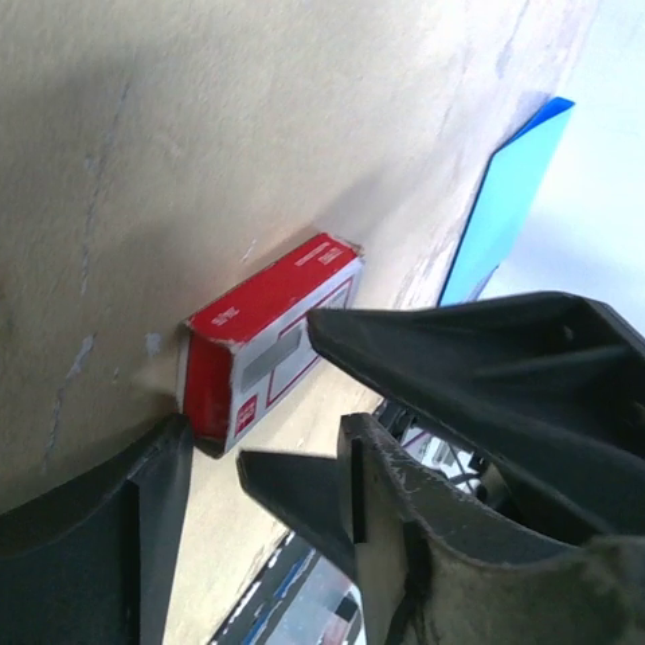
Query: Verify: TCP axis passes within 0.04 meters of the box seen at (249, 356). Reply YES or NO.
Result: YES
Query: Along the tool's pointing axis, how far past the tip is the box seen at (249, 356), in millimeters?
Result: 8
